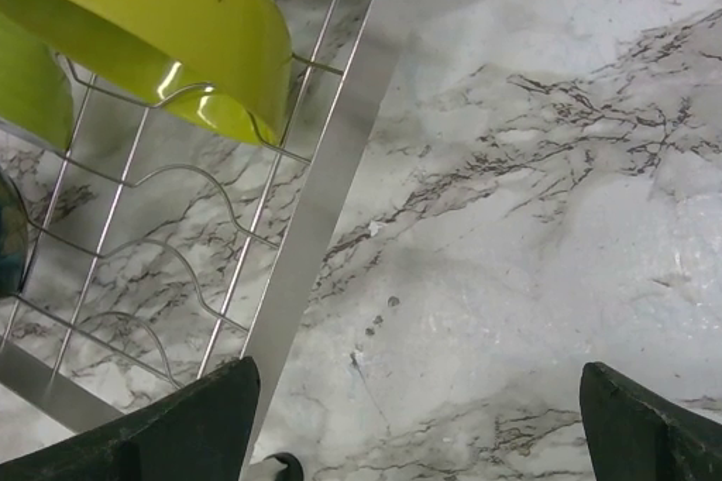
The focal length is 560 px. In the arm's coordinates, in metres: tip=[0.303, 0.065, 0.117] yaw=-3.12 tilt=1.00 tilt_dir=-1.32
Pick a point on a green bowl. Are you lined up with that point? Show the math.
Green bowl: pixel (27, 96)
Spot straight below the gripper: (503, 368)
Gap right in the picture ≈ -0.188 m
Gap up in the picture ≈ 0.120 m
Picture right, in the arm's axes = (cos(yaw), sin(yaw)) = (cos(-3.12), sin(-3.12)) = (-1.000, -0.022)
Picture up, in the arm's axes = (-sin(yaw), cos(yaw)) = (0.022, -1.000)
Move = gap right × picture right + gap up × picture up = -0.188 × (-1.000, -0.022) + 0.120 × (0.022, -1.000) = (0.191, -0.116) m
Goal = tip + move = (0.303, 0.065) + (0.191, -0.116) = (0.494, -0.051) m
Distance to move = √(0.191² + (-0.116)²) = 0.223 m
Lined up (within 0.02 m)? 0.223 ≥ 0.02, so no
